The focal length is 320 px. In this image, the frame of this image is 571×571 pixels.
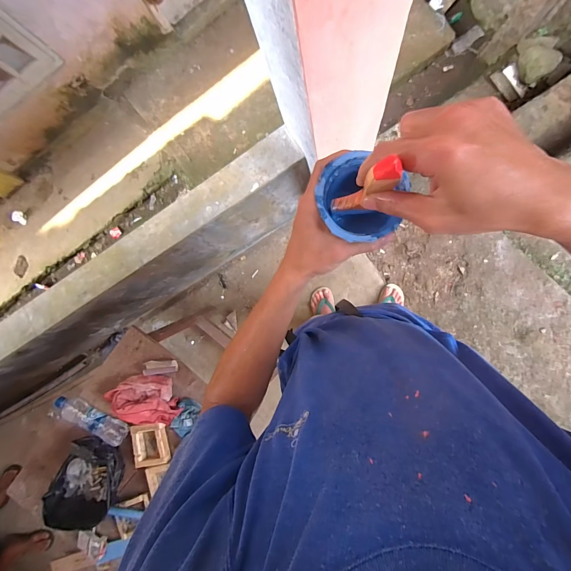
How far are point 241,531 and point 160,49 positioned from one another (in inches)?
102.51

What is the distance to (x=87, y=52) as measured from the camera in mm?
1798

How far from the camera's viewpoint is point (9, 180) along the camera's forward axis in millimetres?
2125

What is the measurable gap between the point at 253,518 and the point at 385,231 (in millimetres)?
275

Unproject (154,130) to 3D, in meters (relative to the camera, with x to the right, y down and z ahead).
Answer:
(-0.876, -1.038, 2.124)

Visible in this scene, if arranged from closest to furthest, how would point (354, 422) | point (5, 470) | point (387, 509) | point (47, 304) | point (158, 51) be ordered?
point (387, 509), point (354, 422), point (47, 304), point (5, 470), point (158, 51)

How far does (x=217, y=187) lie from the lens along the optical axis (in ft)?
3.055

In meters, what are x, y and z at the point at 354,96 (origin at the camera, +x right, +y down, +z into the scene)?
(0.124, -0.341, 0.572)

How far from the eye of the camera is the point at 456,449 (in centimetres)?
23.3

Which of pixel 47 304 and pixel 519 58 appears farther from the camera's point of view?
pixel 519 58

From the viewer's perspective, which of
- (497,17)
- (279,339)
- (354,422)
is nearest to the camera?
(354,422)

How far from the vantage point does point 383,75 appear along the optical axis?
0.567 meters

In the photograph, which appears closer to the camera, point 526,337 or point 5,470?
point 526,337

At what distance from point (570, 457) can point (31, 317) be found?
1.274 metres

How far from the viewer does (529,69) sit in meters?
1.524

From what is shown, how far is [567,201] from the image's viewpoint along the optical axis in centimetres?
21.4

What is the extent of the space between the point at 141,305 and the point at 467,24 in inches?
92.86

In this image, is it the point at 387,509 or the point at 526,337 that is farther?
the point at 526,337

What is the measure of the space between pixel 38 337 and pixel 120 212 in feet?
4.438

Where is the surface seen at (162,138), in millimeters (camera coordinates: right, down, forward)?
(-815, -976, 2108)

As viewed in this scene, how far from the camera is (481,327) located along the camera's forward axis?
135.0 centimetres

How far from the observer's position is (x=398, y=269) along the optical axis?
1.432 metres

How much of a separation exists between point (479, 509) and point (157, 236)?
0.963 m
